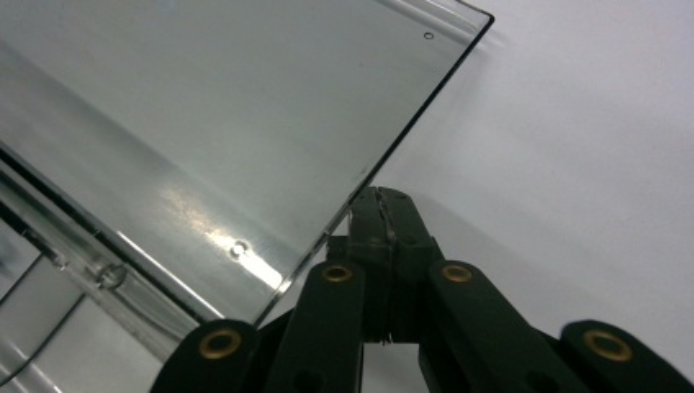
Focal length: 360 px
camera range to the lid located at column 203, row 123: 130 millimeters
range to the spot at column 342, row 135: 124 millimeters
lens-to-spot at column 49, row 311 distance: 114 millimeters
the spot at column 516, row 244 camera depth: 109 millimeters
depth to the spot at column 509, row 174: 115 millimeters
